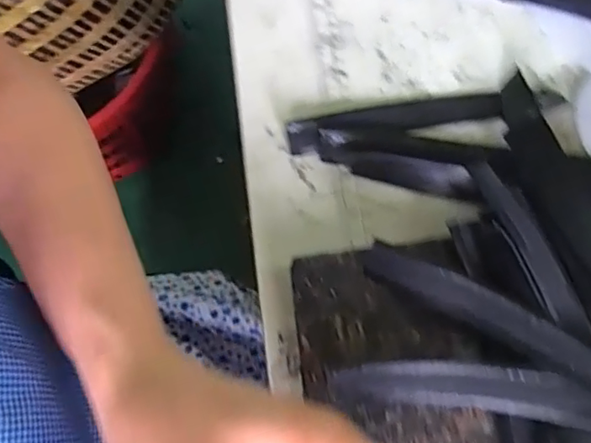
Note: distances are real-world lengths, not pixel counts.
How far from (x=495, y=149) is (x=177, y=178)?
0.924 metres

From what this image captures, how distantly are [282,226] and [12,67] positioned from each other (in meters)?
0.173

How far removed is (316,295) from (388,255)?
0.147 feet

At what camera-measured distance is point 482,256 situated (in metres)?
0.286

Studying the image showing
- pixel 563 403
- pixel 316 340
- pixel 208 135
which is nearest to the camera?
pixel 563 403

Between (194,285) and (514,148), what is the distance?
0.860 ft

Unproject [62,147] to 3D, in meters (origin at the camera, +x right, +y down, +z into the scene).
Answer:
(-0.116, -0.038, 0.279)

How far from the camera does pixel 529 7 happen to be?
0.362 m

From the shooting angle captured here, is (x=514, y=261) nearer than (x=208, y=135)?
Yes

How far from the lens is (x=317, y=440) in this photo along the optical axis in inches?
7.98

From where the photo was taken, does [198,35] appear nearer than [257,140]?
No

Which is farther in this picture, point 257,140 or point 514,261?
point 257,140

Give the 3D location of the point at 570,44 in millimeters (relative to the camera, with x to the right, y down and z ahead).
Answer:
(175, -113, 351)

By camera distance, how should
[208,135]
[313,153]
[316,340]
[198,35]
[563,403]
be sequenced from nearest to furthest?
[563,403]
[316,340]
[313,153]
[208,135]
[198,35]

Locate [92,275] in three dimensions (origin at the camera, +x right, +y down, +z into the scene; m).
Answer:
(-0.087, 0.022, 0.244)

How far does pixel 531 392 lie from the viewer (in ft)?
0.866

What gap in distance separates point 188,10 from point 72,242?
118.0 cm

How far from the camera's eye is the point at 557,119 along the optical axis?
0.331m

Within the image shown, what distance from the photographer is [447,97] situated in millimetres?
354

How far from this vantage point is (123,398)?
210 millimetres

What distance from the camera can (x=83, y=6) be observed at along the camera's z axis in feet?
2.695

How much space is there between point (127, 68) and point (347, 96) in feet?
2.567

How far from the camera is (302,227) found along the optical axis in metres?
0.342
